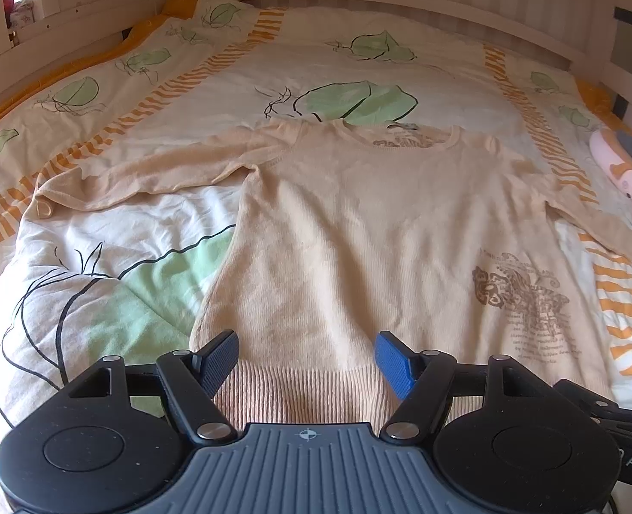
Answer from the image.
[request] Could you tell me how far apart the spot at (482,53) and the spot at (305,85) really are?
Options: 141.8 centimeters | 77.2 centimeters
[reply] 77.2 centimeters
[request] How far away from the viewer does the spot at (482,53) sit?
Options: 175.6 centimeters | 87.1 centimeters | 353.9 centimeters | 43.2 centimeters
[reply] 87.1 centimeters
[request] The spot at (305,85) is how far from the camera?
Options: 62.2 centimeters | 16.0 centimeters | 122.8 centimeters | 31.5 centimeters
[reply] 62.2 centimeters
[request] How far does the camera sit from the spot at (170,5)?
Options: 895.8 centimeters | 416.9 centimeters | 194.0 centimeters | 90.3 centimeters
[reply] 90.3 centimeters
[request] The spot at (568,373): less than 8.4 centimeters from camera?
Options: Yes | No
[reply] No
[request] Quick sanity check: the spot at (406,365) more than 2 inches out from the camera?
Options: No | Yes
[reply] Yes
